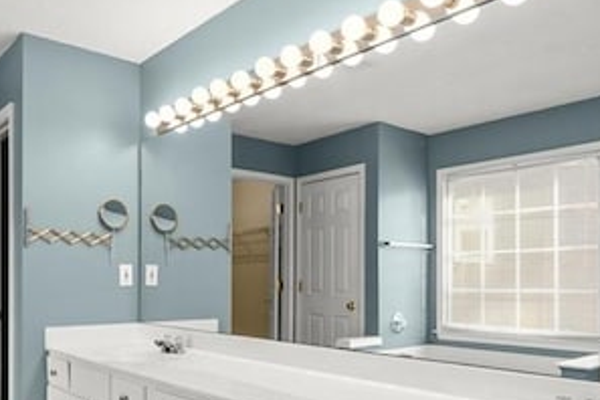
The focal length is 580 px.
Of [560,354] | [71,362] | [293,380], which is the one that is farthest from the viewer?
[71,362]

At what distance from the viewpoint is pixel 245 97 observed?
8.45 ft

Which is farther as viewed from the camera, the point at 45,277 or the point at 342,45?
the point at 45,277

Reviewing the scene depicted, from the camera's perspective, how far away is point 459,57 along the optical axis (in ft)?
6.13

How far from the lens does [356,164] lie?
2.11m

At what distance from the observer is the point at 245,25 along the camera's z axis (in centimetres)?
269

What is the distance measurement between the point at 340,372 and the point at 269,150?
3.11 feet

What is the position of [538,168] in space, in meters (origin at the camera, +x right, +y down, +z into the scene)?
(0.61, -0.07, 1.64)

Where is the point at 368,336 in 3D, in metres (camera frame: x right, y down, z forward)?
(0.23, 0.47, 2.00)

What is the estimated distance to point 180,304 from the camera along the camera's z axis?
2.94 meters

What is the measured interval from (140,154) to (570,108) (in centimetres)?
233

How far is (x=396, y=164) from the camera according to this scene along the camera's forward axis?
1994 millimetres

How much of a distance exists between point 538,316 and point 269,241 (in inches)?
42.6

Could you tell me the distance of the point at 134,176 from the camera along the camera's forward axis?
3.26 metres

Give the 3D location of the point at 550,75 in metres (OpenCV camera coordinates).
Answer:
(0.63, -0.31, 1.66)

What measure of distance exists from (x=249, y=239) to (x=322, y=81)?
0.69 m

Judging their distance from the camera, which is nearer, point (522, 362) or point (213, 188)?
point (522, 362)

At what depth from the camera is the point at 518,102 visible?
5.61ft

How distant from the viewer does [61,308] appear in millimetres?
2906

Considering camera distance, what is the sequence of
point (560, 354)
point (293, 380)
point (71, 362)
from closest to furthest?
point (560, 354)
point (293, 380)
point (71, 362)

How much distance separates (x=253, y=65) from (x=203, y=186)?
24.7 inches

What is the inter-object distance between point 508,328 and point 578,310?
0.65ft

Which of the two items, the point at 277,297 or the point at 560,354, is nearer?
the point at 560,354
